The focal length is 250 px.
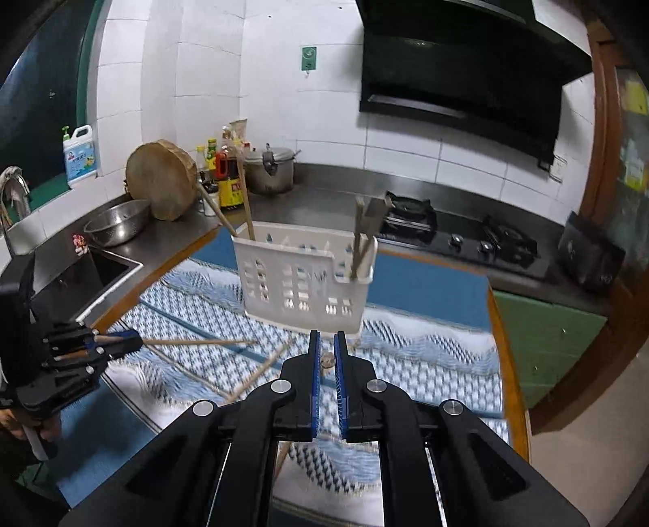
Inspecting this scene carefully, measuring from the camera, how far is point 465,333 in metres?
0.377

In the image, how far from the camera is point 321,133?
100.1 cm

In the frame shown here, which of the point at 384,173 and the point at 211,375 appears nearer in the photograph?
the point at 211,375

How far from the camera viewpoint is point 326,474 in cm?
20.6

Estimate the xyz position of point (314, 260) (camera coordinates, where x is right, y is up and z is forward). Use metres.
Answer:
(-0.011, 0.019, 0.302)

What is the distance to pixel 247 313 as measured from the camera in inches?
15.83

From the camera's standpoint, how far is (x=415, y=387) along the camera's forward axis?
0.294m

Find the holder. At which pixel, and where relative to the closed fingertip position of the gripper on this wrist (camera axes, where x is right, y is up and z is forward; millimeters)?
[304,283], offset (-25, 26, 199)

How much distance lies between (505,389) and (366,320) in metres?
0.261

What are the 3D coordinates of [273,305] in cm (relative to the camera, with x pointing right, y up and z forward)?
(-7.4, -4.3, 36.7)

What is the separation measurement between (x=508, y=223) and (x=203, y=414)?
3.748ft

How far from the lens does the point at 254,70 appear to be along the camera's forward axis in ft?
2.888

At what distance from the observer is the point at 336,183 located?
109.4 centimetres

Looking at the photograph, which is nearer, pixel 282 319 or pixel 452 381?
pixel 452 381

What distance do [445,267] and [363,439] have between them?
51.2 centimetres

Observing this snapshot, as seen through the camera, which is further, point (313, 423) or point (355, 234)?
point (355, 234)

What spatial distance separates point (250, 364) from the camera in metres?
0.325

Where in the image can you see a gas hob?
(458, 235)

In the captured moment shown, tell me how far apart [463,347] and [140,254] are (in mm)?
823
